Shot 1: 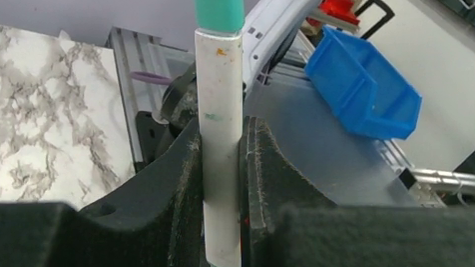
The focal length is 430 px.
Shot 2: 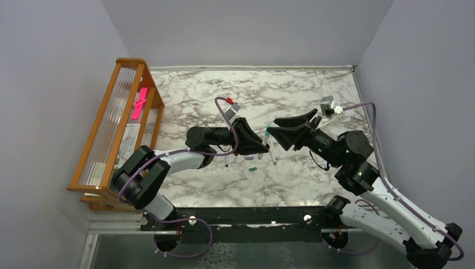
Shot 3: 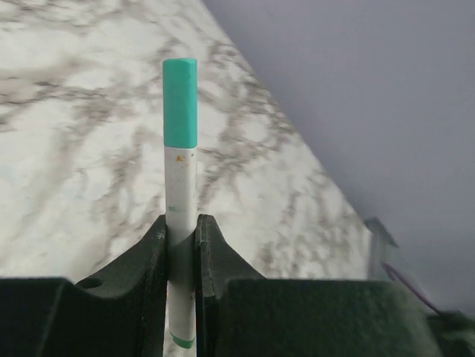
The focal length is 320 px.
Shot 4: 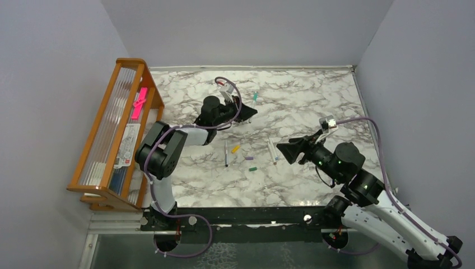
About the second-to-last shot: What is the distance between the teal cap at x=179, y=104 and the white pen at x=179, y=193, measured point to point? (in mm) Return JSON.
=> {"value_mm": 32}
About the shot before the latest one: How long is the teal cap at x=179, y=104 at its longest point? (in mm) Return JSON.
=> {"value_mm": 29}
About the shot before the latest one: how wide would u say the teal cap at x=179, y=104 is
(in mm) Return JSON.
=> {"value_mm": 11}
